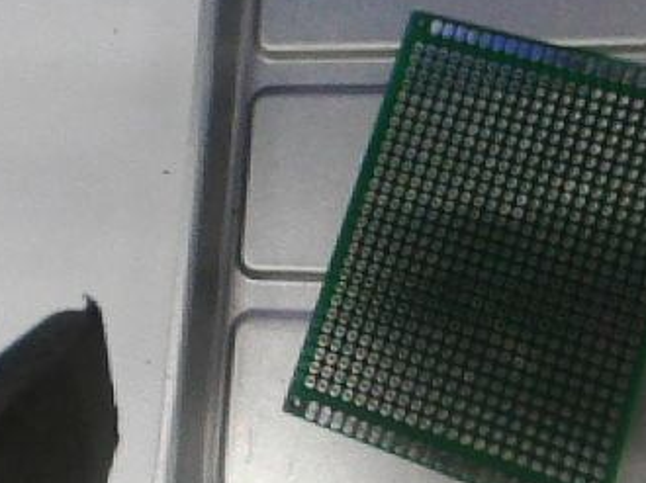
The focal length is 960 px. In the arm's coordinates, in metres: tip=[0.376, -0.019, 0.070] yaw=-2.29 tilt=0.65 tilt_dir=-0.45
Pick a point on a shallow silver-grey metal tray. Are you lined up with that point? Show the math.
Shallow silver-grey metal tray: pixel (226, 247)
Going straight down, the gripper lands at: (495, 368)
Offset right in the image ≈ -0.052 m
Offset up in the image ≈ 0.023 m
Image right, in the arm's axes = (cos(yaw), sin(yaw)) = (cos(-2.29), sin(-2.29)) = (-0.659, -0.752)
Image up, in the arm's axes = (-sin(yaw), cos(yaw)) = (0.752, -0.659)
Move = offset right · image right + offset up · image up = -0.052 · (-0.659, -0.752) + 0.023 · (0.752, -0.659) = (0.052, 0.024) m
New position = tip + move = (0.376, -0.019) + (0.052, 0.024) = (0.428, 0.005) m
Distance to move = √(0.052² + 0.024²) = 0.057 m
Lined up (within 0.02 m)? 0.057 ≥ 0.02, so no
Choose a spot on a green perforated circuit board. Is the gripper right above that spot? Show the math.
Green perforated circuit board: pixel (506, 264)
Going straight down, the gripper lands at: (495, 368)
Offset right in the image ≈ 0.003 m
Offset up in the image ≈ 0.018 m
Image right, in the arm's axes = (cos(yaw), sin(yaw)) = (cos(-2.29), sin(-2.29)) = (-0.659, -0.752)
Image up, in the arm's axes = (-sin(yaw), cos(yaw)) = (0.752, -0.659)
Move = offset right · image right + offset up · image up = 0.003 · (-0.659, -0.752) + 0.018 · (0.752, -0.659) = (0.012, -0.014) m
New position = tip + move = (0.376, -0.019) + (0.012, -0.014) = (0.388, -0.033) m
Distance to move = √(0.012² + (-0.014)²) = 0.018 m
Lined up (within 0.02 m)? 0.018 < 0.02, so yes
